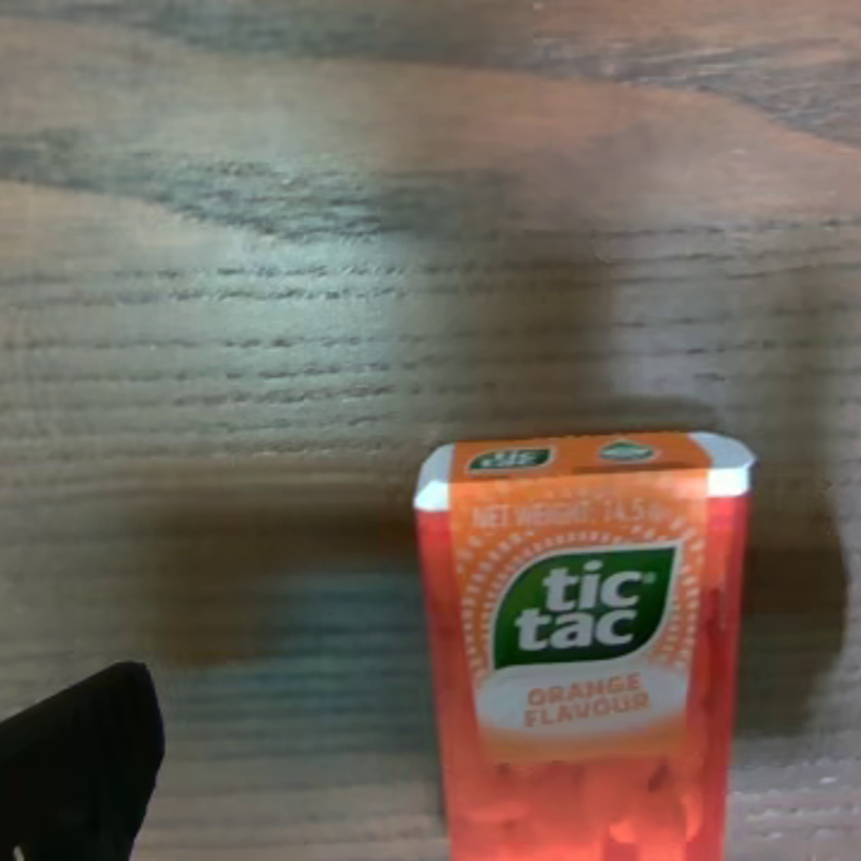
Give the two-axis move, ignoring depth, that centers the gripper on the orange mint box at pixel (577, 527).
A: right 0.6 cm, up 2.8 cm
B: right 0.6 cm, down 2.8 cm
A
